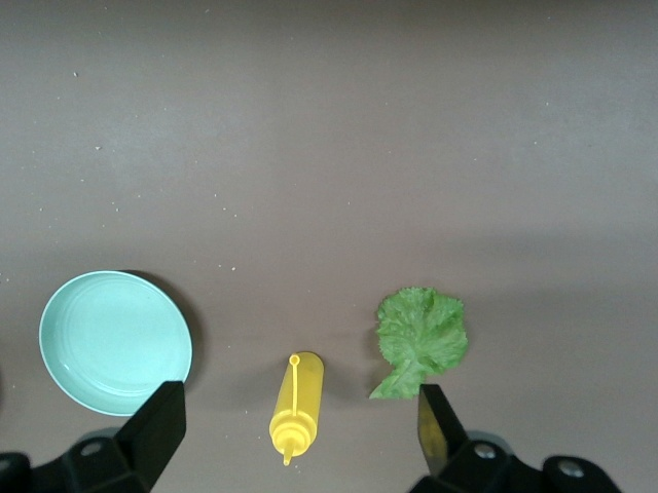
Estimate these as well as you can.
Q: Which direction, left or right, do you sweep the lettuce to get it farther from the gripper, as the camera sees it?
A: right
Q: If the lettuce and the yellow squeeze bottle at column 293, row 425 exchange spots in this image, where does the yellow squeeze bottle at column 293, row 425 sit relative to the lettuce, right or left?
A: right
